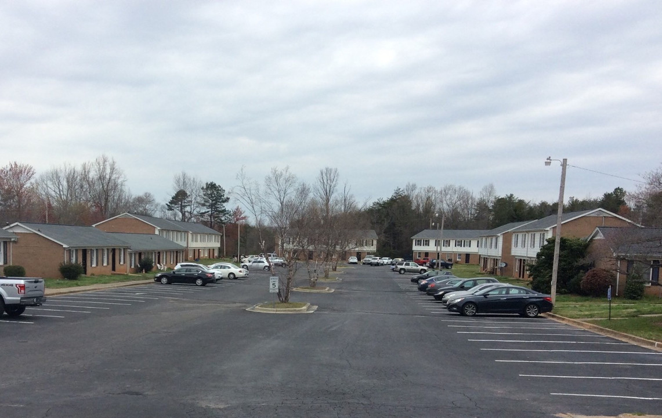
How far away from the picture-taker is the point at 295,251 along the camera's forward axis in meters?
28.9

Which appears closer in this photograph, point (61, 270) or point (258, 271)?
point (61, 270)

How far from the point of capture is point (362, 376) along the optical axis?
1172 centimetres

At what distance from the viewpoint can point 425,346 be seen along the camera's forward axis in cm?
1606

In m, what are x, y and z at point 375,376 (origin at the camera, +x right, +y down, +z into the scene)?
(0.96, 3.59, 11.77)

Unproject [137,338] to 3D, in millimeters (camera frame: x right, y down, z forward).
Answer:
(-5643, 3776, 15969)

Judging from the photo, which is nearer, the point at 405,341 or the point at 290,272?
the point at 405,341

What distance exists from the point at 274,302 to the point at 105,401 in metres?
17.9

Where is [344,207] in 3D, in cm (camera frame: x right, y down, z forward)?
(174, -19, 7138)

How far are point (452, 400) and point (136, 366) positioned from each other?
6.88m

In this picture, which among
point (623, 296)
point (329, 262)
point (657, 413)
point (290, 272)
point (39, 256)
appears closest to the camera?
point (657, 413)

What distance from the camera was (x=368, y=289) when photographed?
4306 cm

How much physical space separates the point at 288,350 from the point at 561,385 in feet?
21.9

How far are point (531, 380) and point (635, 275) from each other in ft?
70.6

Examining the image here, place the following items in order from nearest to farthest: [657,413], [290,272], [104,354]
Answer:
[657,413] → [104,354] → [290,272]

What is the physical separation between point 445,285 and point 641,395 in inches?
1025

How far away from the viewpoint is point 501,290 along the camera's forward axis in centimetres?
2528

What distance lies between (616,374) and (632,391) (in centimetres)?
174

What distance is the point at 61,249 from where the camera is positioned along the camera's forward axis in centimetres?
3988

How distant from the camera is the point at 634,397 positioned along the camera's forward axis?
34.3 ft

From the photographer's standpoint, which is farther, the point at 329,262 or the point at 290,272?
the point at 329,262

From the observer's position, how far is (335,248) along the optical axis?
174 feet

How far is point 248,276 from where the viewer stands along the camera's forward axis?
52125 millimetres
